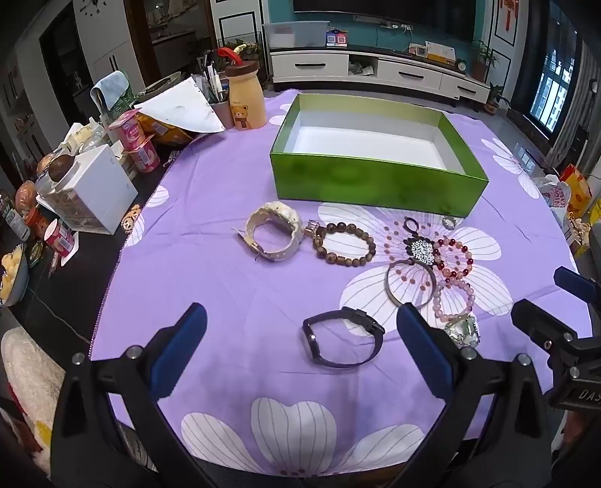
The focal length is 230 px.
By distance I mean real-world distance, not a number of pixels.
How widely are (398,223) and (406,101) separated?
1.85m

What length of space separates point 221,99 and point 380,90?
1.74 m

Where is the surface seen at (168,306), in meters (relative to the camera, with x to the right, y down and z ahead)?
(-0.150, 0.078, 0.222)

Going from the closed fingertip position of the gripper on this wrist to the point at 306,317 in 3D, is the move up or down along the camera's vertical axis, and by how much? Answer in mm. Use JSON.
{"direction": "down", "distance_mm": 41}

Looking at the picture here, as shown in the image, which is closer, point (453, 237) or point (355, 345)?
point (355, 345)

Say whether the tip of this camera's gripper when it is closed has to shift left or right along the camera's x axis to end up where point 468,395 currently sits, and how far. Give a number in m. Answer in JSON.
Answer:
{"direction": "right", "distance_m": 0.050}

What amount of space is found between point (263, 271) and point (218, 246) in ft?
0.22

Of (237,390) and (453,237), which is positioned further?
(453,237)

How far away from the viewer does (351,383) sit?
6.84 inches

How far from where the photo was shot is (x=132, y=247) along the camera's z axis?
27.0 cm

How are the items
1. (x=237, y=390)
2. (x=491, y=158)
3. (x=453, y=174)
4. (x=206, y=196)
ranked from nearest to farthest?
(x=237, y=390) → (x=453, y=174) → (x=206, y=196) → (x=491, y=158)

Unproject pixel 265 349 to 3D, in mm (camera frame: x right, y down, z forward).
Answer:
(-32, 104, 197)

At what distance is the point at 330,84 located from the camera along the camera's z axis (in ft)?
5.19

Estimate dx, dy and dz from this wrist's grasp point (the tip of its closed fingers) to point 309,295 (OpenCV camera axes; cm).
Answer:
(0.9, 2.3, 9.6)

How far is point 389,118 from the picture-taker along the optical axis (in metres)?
0.37

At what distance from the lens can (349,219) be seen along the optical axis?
0.919 ft

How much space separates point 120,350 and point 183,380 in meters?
0.10

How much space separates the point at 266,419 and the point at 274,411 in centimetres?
1.1

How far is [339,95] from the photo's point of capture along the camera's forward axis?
350 millimetres

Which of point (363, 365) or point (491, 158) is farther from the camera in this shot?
point (491, 158)

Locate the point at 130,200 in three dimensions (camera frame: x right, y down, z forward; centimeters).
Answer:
(-30.2, -6.7, 32.5)

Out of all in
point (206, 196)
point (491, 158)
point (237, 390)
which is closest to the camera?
point (237, 390)

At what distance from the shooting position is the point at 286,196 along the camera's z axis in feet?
0.98

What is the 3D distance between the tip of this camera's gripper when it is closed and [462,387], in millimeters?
99

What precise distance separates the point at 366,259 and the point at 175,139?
1.392 ft

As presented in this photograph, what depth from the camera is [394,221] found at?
0.27 meters

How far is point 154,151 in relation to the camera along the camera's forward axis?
0.37m
